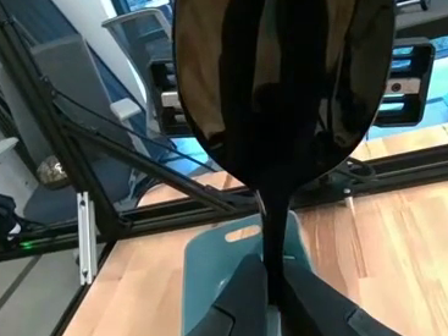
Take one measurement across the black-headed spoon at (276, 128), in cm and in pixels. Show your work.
True size ≈ 4.1 cm
Endpoints: (191, 128), (368, 128)
Size in the image = 368 − 191 = 177 px
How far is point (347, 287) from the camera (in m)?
0.468
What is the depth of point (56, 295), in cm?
211.5
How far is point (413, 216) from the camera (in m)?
0.537
